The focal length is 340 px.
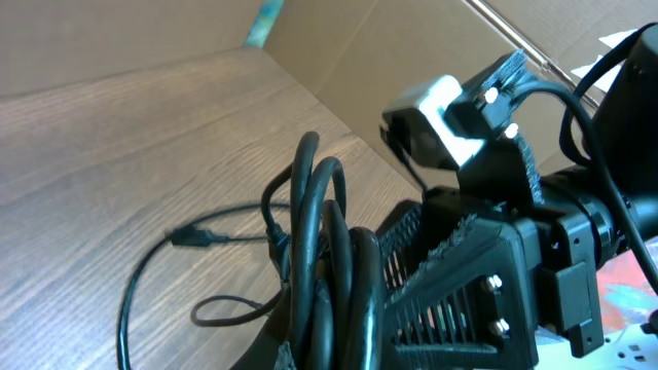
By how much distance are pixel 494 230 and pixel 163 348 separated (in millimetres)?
432

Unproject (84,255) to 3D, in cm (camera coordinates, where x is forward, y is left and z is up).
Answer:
(42.8, 31.7, -9.0)

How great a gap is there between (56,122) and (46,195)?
0.14 m

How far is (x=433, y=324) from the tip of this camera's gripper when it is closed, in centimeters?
7.0

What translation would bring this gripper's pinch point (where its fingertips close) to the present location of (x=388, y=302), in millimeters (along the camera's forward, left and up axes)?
(41, -25, -14)

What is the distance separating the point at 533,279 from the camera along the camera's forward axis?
0.14 meters

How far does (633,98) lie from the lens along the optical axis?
0.15 metres

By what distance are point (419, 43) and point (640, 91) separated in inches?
28.39

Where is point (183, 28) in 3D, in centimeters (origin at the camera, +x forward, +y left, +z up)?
(69.3, 30.6, 32.8)

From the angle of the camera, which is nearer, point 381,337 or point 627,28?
point 381,337

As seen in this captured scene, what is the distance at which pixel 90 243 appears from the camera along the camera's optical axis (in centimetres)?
44.0

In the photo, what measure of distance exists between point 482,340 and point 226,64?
0.86 metres

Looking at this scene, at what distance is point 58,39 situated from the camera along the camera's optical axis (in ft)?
1.63

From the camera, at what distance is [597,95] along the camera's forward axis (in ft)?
2.07

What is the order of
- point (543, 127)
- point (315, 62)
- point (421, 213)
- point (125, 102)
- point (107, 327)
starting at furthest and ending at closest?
point (315, 62), point (543, 127), point (125, 102), point (107, 327), point (421, 213)

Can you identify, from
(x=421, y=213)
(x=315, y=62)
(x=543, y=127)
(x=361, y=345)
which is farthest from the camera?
(x=315, y=62)

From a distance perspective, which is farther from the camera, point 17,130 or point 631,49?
point 17,130

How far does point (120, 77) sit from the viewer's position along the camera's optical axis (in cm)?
63.5

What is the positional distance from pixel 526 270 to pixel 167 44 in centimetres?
76.7

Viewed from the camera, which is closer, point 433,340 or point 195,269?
point 433,340

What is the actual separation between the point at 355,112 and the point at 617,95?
81.3 cm

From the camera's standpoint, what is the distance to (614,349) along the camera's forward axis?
35.7cm

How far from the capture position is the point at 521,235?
0.434 feet

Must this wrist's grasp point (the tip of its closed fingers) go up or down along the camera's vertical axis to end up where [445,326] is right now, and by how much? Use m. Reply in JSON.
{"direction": "down", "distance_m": 0.027}

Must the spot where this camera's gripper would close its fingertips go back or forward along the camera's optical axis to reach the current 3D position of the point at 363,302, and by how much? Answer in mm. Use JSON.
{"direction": "back", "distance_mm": 25}

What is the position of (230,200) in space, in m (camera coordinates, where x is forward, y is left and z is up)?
(0.603, 0.179, -0.028)

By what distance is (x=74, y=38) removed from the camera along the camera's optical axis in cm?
51.5
